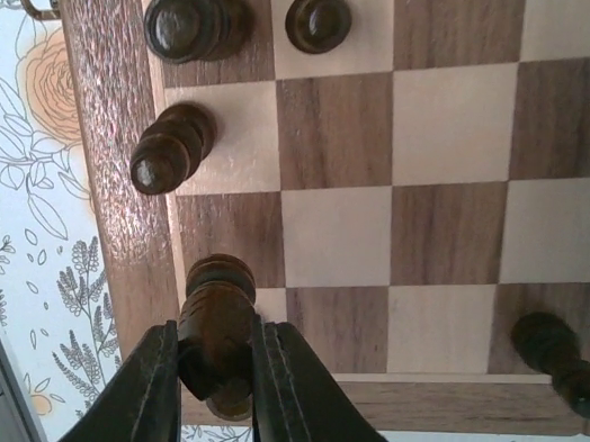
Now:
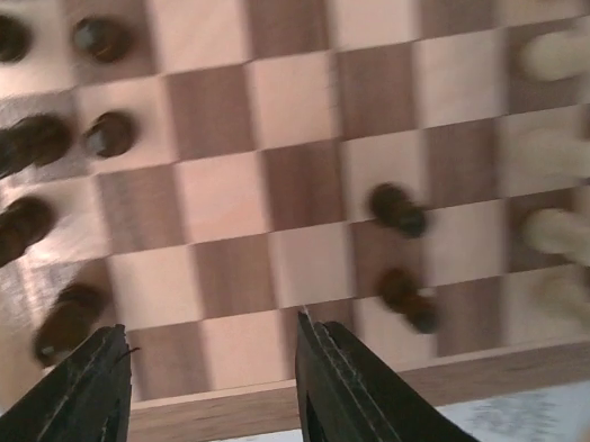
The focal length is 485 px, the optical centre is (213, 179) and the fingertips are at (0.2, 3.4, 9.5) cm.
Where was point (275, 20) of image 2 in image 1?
out of view
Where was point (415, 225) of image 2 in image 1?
out of view
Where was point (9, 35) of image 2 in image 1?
out of view
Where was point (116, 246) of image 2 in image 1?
[292, 179]
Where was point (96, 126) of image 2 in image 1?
[299, 7]
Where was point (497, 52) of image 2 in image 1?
out of view
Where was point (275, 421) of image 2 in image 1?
[461, 420]
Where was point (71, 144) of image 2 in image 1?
[254, 34]
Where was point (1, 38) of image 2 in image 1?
out of view
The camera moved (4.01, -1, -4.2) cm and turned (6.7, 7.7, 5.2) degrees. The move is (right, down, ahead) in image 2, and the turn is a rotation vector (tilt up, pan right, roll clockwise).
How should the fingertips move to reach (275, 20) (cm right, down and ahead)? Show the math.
Same point in image 1: out of view, so can't triangulate
Depth: about 16.2 cm
Right of the camera = (x - centre x) * depth / focal length = (275 - 213) * 16.2 / 485 = 2.1 cm
Down from the camera = (y - centre y) * depth / focal length = (20 - 179) * 16.2 / 485 = -5.3 cm
From the fingertips = (right, down, depth) - fingertips = (2.1, -5.3, 16.2) - (0.2, 3.4, 9.5) = (1.9, -8.7, 6.7) cm
Between the fingers? no
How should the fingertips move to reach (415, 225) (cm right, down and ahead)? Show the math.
Same point in image 1: out of view, so can't triangulate
Depth: about 15.1 cm
Right of the camera = (x - centre x) * depth / focal length = (415 - 213) * 15.1 / 485 = 6.3 cm
Down from the camera = (y - centre y) * depth / focal length = (225 - 179) * 15.1 / 485 = 1.4 cm
From the fingertips = (right, down, depth) - fingertips = (6.3, 1.4, 15.1) - (0.2, 3.4, 9.5) = (6.1, -2.0, 5.6) cm
Between the fingers? no
